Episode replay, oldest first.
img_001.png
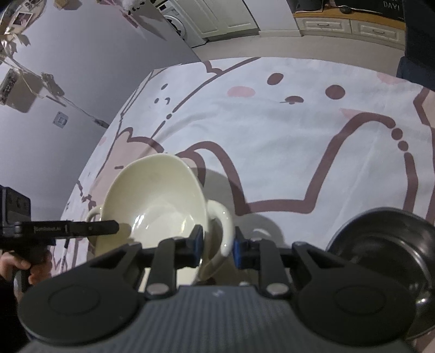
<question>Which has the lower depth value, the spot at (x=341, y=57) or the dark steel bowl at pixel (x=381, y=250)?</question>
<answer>The dark steel bowl at pixel (x=381, y=250).</answer>
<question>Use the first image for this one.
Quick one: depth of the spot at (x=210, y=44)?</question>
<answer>215.9 cm.</answer>
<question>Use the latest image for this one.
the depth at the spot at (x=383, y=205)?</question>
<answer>12.6 cm.</answer>
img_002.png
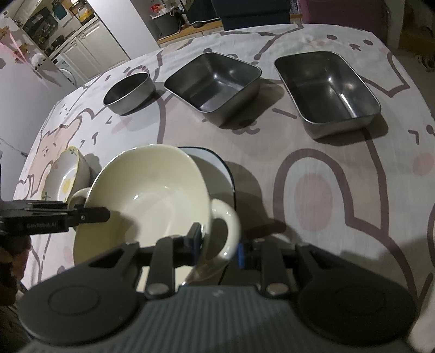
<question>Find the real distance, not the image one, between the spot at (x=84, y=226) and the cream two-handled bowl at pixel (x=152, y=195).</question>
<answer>8.9 cm.</answer>
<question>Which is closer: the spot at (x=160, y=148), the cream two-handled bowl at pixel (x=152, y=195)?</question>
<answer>The spot at (x=160, y=148).</answer>
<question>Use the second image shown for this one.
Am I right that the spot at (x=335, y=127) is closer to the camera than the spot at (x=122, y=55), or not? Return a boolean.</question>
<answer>True</answer>
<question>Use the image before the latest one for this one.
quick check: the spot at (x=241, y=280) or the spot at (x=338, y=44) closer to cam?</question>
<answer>The spot at (x=241, y=280).</answer>
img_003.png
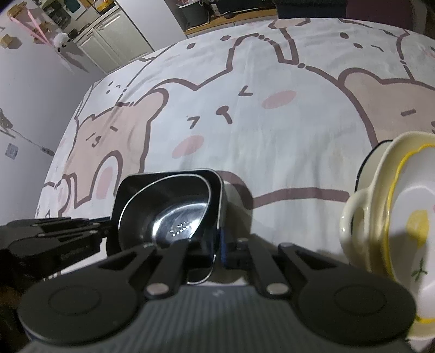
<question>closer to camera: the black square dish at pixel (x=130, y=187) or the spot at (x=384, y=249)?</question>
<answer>The spot at (x=384, y=249).</answer>
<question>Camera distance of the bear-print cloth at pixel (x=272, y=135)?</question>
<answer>23.3 cm.</answer>
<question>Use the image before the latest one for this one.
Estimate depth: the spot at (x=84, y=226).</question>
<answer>18.6 cm.</answer>
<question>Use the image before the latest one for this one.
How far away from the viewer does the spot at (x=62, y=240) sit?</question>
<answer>29.5 cm.</answer>
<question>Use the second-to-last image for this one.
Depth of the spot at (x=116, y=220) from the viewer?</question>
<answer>21.6 cm.</answer>
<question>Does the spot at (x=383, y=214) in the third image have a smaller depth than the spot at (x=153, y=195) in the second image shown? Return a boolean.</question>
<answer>True</answer>
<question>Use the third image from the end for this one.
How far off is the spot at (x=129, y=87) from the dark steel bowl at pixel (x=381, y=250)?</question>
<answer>97.2 cm.</answer>
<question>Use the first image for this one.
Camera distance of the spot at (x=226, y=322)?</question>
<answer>4.4 cm.</answer>
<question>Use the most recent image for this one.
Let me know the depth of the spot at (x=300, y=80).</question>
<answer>25.0 cm.</answer>
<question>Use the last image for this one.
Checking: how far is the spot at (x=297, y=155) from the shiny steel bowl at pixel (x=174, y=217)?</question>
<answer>14.7 cm.</answer>
